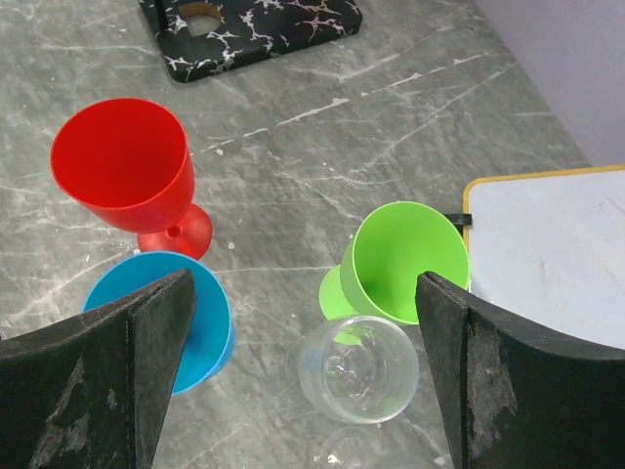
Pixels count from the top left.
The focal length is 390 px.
Suppose two grippers wait at opposite side edges of the image. Which one, right or left, has the shorter reach to the red goblet seen at (x=120, y=158)?
Left.
Which direction of camera yaw, right or left, would bring the blue bowl seen at (x=213, y=354) closer to the middle of the image?
Left.
